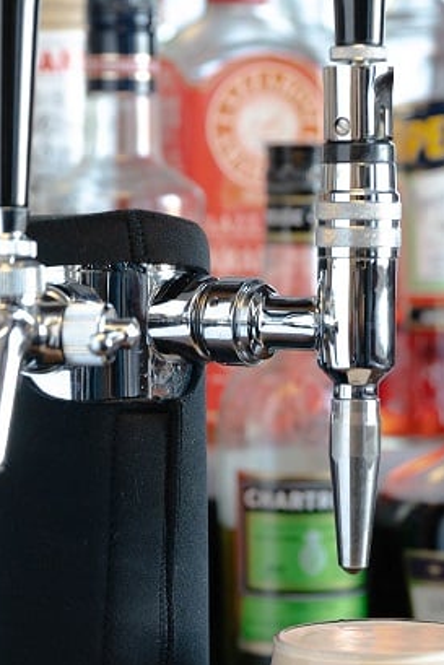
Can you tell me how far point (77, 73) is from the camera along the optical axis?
973 mm

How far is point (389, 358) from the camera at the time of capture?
0.65 meters

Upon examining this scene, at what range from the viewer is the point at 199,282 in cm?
68

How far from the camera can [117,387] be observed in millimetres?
674

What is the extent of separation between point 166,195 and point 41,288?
28cm

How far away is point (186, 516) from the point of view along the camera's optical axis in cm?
69

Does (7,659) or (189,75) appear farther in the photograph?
(189,75)

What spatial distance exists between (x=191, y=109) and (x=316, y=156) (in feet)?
0.54

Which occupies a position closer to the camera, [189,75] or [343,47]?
[343,47]

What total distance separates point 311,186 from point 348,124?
0.21 metres

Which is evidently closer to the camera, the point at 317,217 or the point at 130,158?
the point at 317,217

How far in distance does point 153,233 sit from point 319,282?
2.6 inches

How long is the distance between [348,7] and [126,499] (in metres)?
0.17

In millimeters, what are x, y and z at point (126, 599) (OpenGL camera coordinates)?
(-31, -87, -678)

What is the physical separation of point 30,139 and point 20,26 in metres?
0.03

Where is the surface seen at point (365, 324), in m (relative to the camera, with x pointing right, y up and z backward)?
(0.04, 0.00, -0.65)

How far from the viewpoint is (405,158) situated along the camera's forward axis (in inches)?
40.8

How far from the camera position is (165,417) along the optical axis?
2.25 feet

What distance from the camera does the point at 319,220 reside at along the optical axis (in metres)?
0.65

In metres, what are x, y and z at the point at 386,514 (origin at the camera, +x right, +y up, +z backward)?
(0.07, -0.08, -0.94)

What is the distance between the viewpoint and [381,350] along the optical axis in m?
0.65
